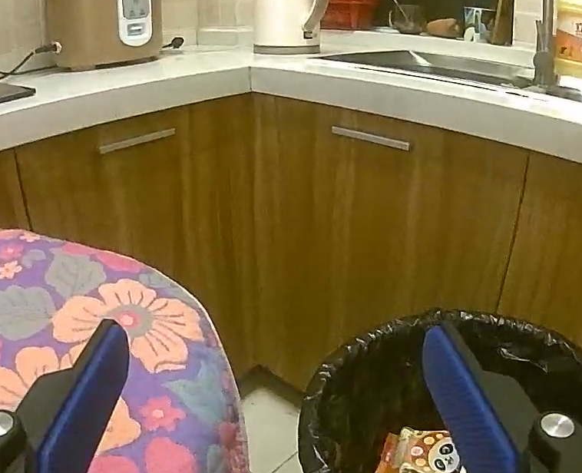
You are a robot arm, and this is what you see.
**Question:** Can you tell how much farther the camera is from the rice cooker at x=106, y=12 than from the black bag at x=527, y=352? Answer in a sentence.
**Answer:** Along the depth axis, the rice cooker at x=106, y=12 lies beyond the black bag at x=527, y=352 by 43.3 cm.

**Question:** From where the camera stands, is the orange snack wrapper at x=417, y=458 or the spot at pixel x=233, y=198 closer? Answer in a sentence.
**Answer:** In this photo, of the orange snack wrapper at x=417, y=458 and the spot at pixel x=233, y=198, the one closer to the camera is the orange snack wrapper at x=417, y=458.

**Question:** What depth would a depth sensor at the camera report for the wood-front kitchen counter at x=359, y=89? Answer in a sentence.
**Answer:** The estimated depth of the wood-front kitchen counter at x=359, y=89 from the camera is 68.6 cm.

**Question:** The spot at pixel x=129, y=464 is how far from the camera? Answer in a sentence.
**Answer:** The distance between the lens and the spot at pixel x=129, y=464 is 21.7 cm.

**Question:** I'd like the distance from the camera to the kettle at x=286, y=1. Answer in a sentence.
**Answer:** The range from the camera to the kettle at x=286, y=1 is 93.8 cm.

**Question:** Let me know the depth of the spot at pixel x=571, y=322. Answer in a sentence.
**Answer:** Measured from the camera, the spot at pixel x=571, y=322 is 58.6 cm away.

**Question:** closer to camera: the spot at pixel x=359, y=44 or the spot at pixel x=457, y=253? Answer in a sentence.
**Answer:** Out of the spot at pixel x=359, y=44 and the spot at pixel x=457, y=253, closest to the camera is the spot at pixel x=457, y=253.

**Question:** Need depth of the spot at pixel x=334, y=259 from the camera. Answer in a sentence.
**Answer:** Relative to the camera, the spot at pixel x=334, y=259 sits at a depth of 86.9 cm.

